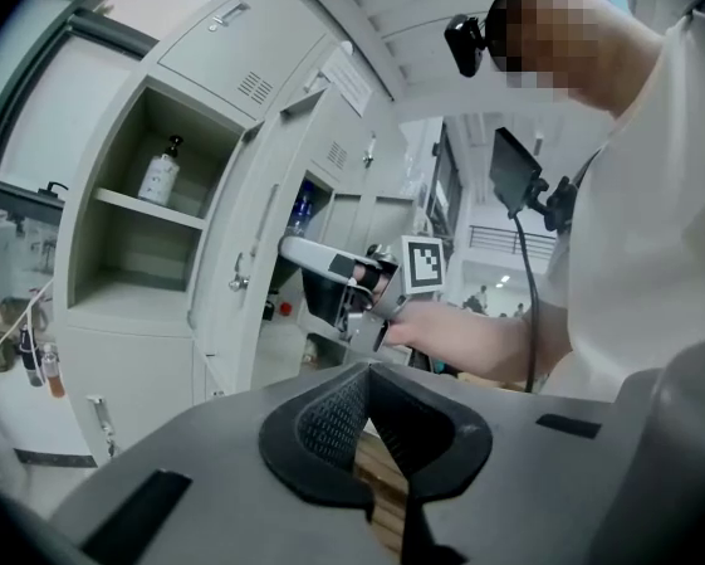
The point at (519, 296) — depth?
1: 4.26m
2: 9.32m
1
How far off is the point at (309, 101) from whoever took this picture?
1: 0.12m
2: 0.07m
3: 0.20m
4: 0.35m
3
Distance from camera to the point at (518, 277) minus distance to the point at (264, 285): what is it?
1: 8.61m
2: 4.11m
2
Roughly how far is the point at (519, 296) from the point at (480, 121) in the actual scene?
1: 4.58m
2: 2.19m
3: 9.58m
4: 20.04m
1
Where along the depth axis is the point at (415, 157), counting from the camera?
1: 1.78m
2: 0.94m
1
